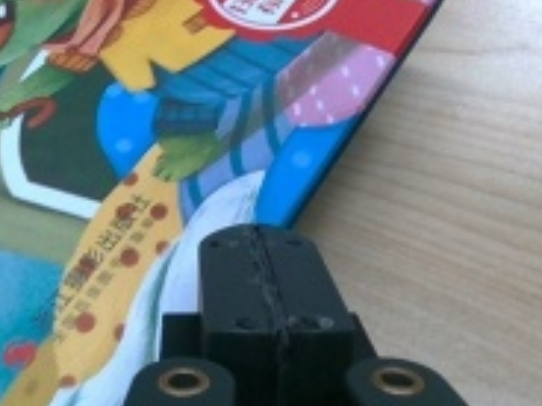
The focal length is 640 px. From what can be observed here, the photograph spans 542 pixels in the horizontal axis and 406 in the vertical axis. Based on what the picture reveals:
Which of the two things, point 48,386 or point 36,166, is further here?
point 36,166

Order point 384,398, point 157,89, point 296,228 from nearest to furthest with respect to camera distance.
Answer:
point 384,398, point 157,89, point 296,228

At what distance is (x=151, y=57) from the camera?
0.13m

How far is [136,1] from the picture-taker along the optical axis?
5.62 inches

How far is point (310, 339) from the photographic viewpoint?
0.242 ft

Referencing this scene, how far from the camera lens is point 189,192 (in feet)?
0.35

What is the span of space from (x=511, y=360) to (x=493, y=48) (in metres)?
0.09

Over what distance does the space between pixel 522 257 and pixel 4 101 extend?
11.4 centimetres

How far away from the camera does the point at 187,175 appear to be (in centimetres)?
11.0

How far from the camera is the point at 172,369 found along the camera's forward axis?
0.07 metres

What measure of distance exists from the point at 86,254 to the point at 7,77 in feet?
0.17

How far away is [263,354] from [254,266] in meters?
0.02

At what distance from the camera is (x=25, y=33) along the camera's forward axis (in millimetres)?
137

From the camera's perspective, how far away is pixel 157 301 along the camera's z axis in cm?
9.4

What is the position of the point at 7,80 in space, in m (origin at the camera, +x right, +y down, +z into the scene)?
(-0.054, -0.025, 0.127)

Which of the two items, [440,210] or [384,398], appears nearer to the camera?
[384,398]

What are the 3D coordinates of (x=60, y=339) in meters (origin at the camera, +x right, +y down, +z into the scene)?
(-0.030, 0.020, 0.089)

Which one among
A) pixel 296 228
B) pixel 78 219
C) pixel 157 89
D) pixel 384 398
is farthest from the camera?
pixel 296 228

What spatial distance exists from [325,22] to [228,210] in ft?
0.17

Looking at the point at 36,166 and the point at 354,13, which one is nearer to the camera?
the point at 36,166

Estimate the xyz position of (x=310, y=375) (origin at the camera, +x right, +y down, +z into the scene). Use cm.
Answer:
(0.5, 2.0, 7.5)

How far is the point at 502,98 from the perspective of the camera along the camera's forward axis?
0.17 m

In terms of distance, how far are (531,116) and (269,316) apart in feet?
0.38
